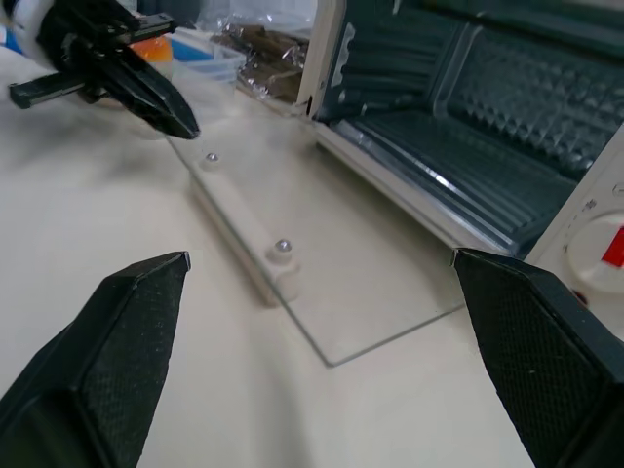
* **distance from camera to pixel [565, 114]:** 37.8 cm
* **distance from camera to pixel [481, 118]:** 44.4 cm
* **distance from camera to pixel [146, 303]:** 7.6 cm
